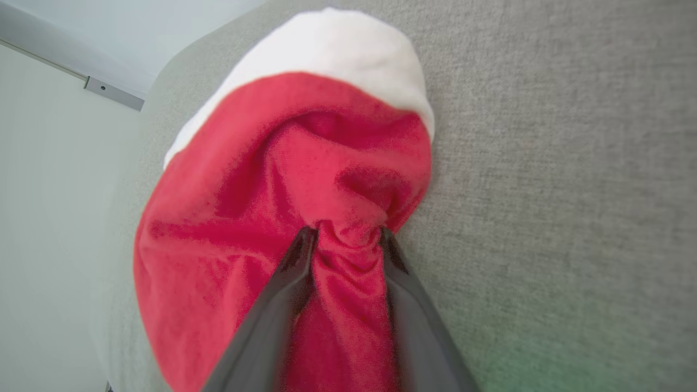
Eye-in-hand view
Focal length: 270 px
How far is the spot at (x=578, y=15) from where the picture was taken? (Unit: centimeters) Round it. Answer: 8
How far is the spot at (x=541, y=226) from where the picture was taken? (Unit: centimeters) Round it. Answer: 8
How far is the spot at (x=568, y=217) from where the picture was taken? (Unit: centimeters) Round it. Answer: 7
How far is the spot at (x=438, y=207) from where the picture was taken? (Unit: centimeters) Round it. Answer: 10
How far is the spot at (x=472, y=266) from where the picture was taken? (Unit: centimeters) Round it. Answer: 9
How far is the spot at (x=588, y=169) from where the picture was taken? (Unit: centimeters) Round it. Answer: 7
